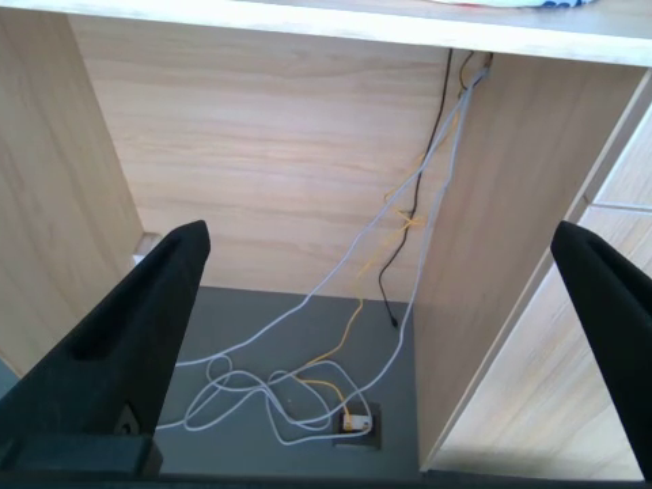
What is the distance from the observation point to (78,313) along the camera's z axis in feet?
2.973

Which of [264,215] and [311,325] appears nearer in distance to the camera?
[264,215]

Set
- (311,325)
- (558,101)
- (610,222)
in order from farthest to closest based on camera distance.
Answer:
(311,325), (558,101), (610,222)

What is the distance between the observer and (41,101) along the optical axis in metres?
0.774

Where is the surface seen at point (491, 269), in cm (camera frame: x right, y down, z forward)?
(24.0, 3.7, 64.2)

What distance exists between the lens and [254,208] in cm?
107.8

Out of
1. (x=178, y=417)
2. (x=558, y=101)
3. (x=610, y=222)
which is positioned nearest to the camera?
(x=610, y=222)

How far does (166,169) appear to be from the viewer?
1.024 m

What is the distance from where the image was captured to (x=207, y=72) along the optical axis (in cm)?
85.5

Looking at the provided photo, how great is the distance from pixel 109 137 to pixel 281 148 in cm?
36.1

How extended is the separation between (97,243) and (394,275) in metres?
0.692

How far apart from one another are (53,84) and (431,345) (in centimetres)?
86.7

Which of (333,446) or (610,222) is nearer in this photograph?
(610,222)

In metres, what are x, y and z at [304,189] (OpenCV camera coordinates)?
(-0.045, -0.123, 1.021)

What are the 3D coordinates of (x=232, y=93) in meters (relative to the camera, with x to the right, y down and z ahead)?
(-0.176, -0.289, 0.877)

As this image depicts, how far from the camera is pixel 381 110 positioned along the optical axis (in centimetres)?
86.7

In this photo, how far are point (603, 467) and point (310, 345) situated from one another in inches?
26.79

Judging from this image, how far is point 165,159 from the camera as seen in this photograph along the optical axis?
100.6 cm

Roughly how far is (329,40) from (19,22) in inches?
18.85

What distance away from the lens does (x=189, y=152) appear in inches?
38.85

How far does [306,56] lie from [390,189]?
1.085 feet

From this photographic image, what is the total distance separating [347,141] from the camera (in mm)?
922
